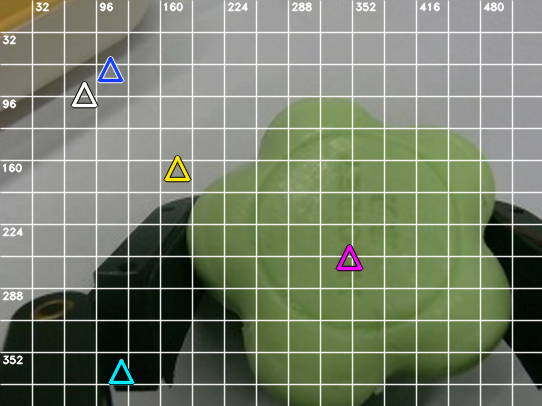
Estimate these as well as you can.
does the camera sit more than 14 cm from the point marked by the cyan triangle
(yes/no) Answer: No.
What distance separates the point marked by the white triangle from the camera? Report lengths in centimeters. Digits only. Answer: 16.0
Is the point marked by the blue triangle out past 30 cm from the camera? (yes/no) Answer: No.
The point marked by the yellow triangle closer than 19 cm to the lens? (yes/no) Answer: Yes.
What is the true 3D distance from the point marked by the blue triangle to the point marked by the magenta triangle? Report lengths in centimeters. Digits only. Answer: 13.7
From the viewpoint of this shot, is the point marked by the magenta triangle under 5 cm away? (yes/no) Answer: No.
